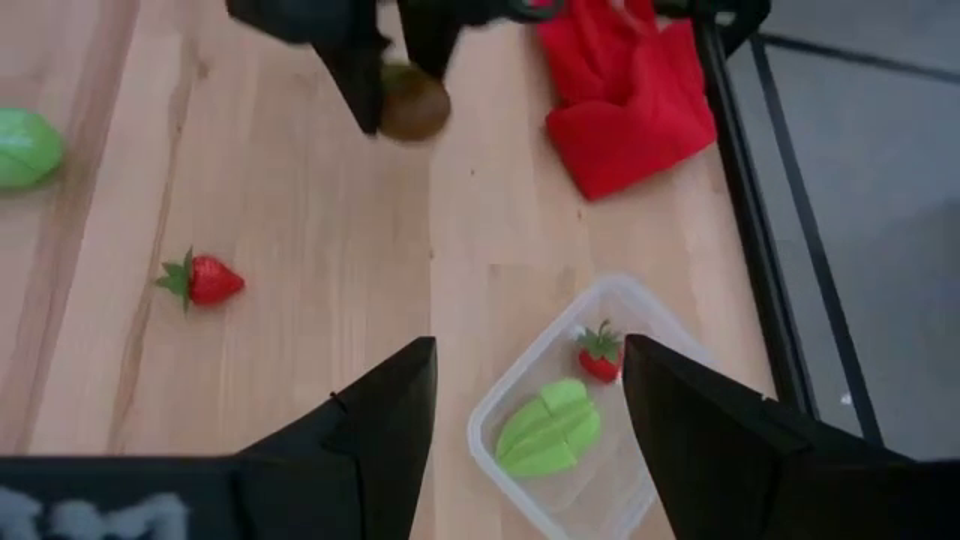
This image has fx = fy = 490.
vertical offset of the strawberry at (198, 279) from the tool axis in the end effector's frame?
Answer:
down: 0.056 m
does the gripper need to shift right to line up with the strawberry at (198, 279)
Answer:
no
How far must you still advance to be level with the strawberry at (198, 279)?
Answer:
0.188 m
